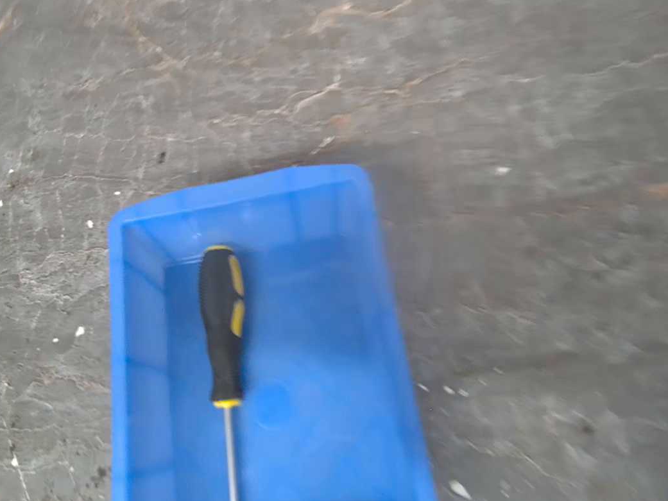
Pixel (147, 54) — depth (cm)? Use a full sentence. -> Relative to the camera, pixel (147, 54) sits at a depth of 32.5 cm.
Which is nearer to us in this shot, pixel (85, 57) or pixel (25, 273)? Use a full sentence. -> Between pixel (85, 57) and pixel (25, 273), the one closer to the camera is pixel (25, 273).
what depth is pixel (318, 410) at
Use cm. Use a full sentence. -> Along the camera's viewing axis, pixel (318, 410) is 23.1 cm out.
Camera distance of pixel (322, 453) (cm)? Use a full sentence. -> Seen from the camera, pixel (322, 453) lies at a depth of 22.3 cm.
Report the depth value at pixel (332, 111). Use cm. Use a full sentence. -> The camera sees pixel (332, 111) at a depth of 30.4 cm.
